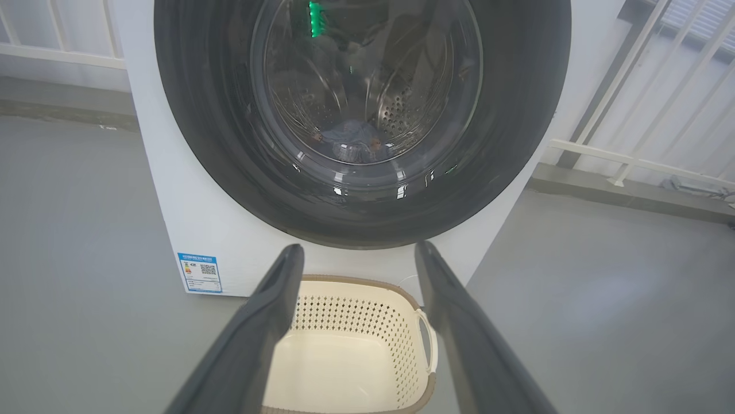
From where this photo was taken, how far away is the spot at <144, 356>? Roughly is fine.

18 inches from the camera.

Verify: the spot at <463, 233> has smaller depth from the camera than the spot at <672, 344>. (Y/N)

Y.

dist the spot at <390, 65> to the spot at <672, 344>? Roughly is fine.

My estimate is 40 inches.

